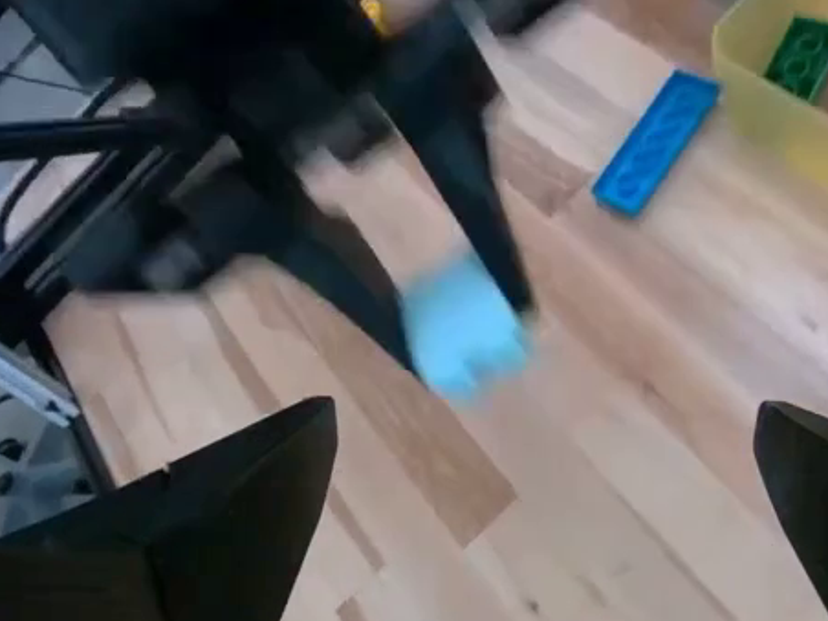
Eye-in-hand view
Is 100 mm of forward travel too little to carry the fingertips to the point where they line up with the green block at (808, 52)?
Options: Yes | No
Yes
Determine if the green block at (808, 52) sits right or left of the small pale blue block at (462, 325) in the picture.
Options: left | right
right
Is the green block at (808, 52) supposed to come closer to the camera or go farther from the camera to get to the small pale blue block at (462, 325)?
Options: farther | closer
closer
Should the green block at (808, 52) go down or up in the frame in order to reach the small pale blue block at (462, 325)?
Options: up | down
down
